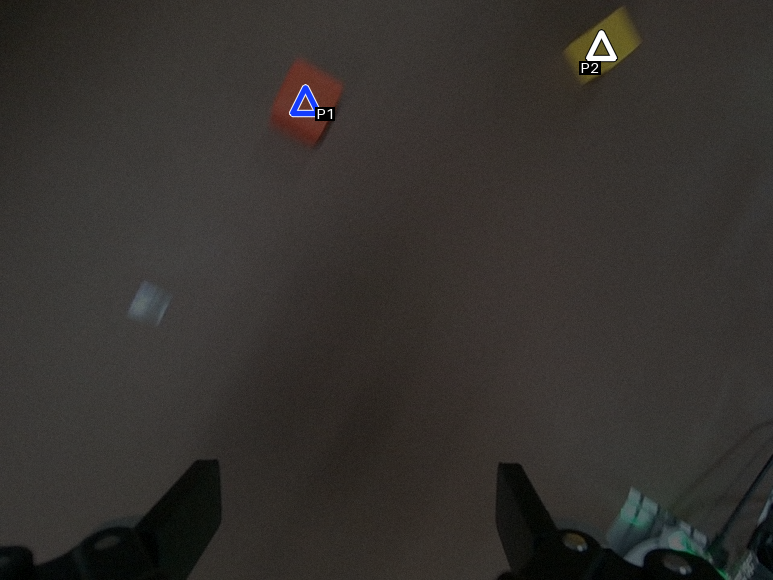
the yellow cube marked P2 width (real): 5.2 centimetres
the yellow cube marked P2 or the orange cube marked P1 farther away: the yellow cube
